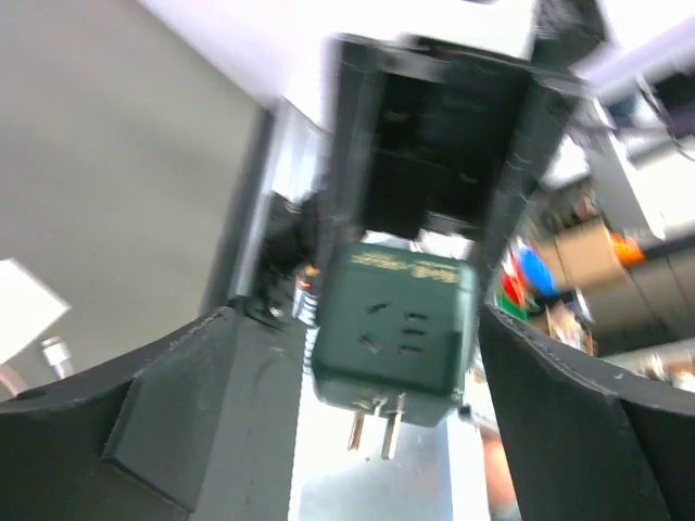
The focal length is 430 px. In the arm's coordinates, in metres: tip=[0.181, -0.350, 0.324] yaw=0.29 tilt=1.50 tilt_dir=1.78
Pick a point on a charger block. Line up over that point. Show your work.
Charger block: at (396, 335)
Spot straight below the gripper: (343, 321)
Error right in the image ≈ 0.016 m
Error up in the image ≈ -0.004 m
Image right, in the arm's axes = (cos(yaw), sin(yaw)) = (cos(0.29), sin(0.29)) = (0.958, 0.286)
Image up, in the arm's axes = (-sin(yaw), cos(yaw)) = (-0.286, 0.958)
Move = error right × image right + error up × image up = 0.016 × (0.958, 0.286) + (-0.004) × (-0.286, 0.958) = (0.016, 0.001) m
New position = tip + move = (0.181, -0.350) + (0.016, 0.001) = (0.197, -0.349) m
Length of the move = √(0.016² + 0.001²) = 0.016 m
Lined up before the move (within 0.02 m)? 0.016 < 0.02, so yes
